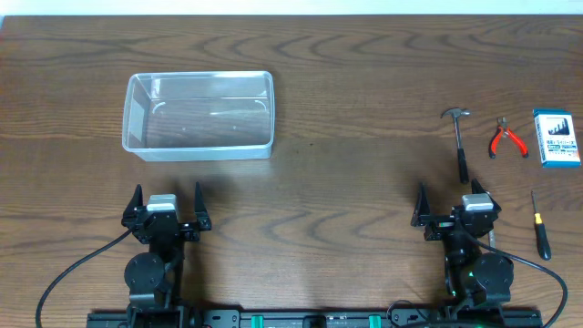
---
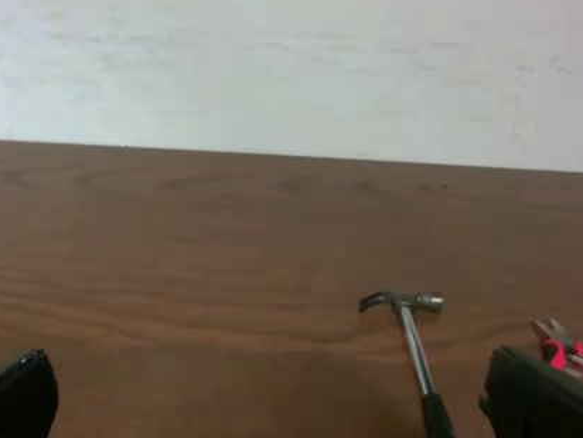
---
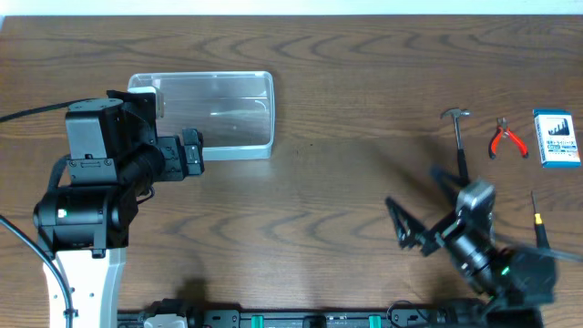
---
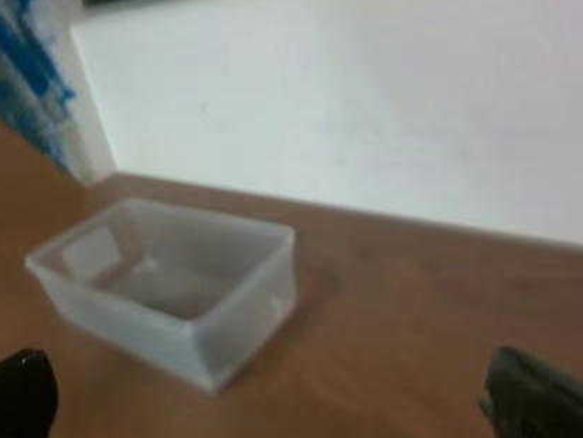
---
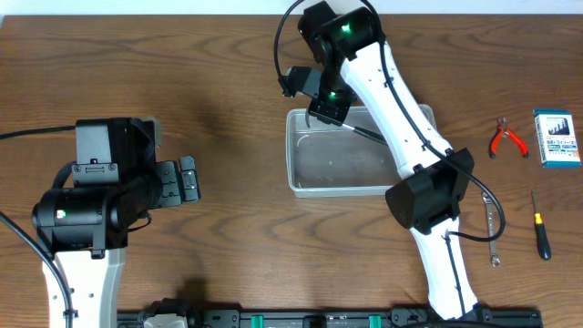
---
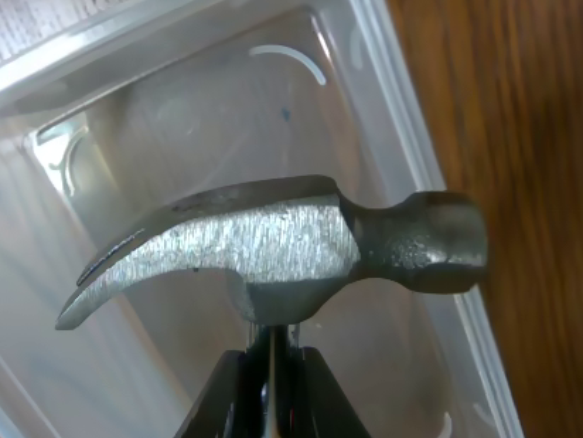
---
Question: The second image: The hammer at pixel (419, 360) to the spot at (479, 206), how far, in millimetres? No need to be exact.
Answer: approx. 270 millimeters

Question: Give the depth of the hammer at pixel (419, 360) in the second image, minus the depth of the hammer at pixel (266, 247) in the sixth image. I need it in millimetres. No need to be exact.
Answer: 247 millimeters

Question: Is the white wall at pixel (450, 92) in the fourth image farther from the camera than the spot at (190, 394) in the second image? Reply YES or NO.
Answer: YES

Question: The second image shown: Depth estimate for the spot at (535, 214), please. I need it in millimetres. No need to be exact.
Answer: approx. 518 millimeters

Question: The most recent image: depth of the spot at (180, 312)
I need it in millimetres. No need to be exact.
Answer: approx. 269 millimeters

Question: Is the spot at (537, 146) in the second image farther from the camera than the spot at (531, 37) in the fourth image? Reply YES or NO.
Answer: YES

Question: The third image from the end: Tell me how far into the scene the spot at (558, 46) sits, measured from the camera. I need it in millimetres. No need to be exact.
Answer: approx. 484 millimeters

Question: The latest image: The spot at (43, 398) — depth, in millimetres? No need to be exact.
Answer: approx. 298 millimeters

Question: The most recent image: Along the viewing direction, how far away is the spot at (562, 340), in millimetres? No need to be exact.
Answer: approx. 273 millimeters

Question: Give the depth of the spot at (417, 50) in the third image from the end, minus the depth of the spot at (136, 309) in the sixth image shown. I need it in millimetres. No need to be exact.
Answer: 294 millimeters

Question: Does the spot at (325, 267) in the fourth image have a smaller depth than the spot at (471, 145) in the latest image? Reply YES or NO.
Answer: NO

